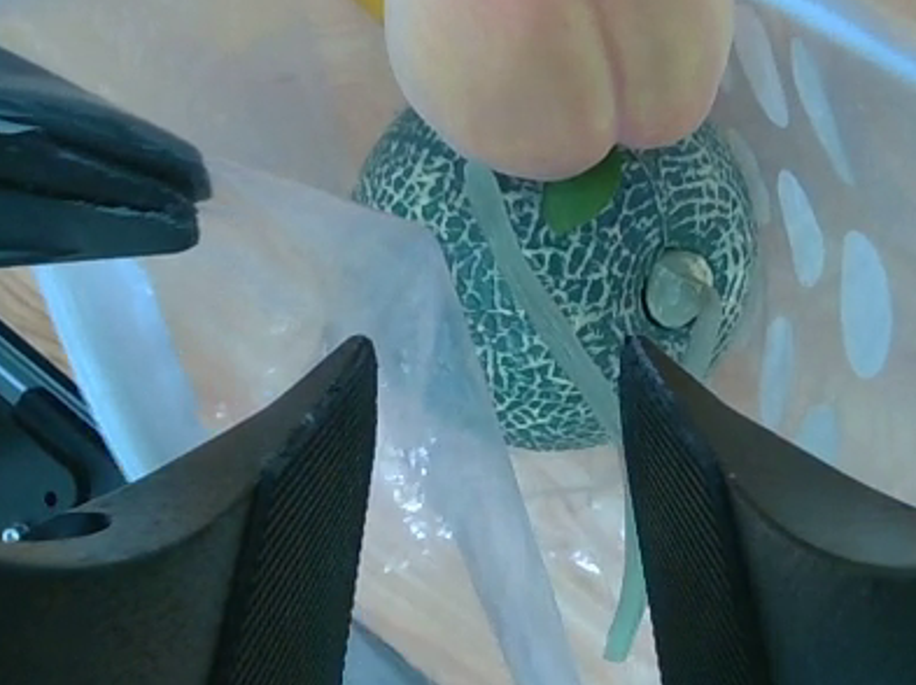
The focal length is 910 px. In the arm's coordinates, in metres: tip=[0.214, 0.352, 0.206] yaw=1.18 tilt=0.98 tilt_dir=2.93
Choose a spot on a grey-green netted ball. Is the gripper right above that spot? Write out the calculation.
Grey-green netted ball: pixel (586, 266)
Going straight down, the gripper lands at: (574, 348)
Gap right in the image ~ 0.004 m
Gap up in the image ~ 0.020 m
Image right, in the arm's axes = (cos(yaw), sin(yaw)) = (cos(1.18), sin(1.18)) = (0.381, 0.925)
Image up, in the arm's axes = (-sin(yaw), cos(yaw)) = (-0.925, 0.381)
Move = gap right * image right + gap up * image up = 0.004 * (0.381, 0.925) + 0.020 * (-0.925, 0.381) = (-0.017, 0.011) m
Goal = tip + move = (0.214, 0.352) + (-0.017, 0.011) = (0.197, 0.363) m
Length of the move = sqrt((-0.017)**2 + 0.011**2) = 0.02025 m
Lined up (within 0.02 m)? 0.02025 >= 0.02, so no
